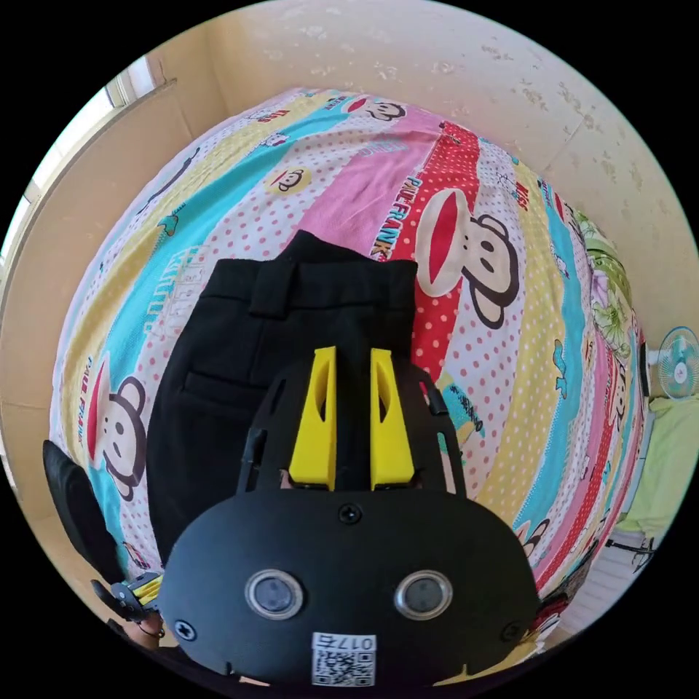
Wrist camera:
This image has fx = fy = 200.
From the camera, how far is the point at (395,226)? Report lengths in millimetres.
around 200 millimetres
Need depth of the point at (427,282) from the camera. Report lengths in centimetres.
around 19.2 centimetres
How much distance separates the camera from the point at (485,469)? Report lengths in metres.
around 0.169 metres
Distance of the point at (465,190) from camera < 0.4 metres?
yes
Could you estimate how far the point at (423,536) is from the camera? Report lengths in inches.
around 1.5 inches
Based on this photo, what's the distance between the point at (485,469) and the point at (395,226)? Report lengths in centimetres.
around 28.3 centimetres
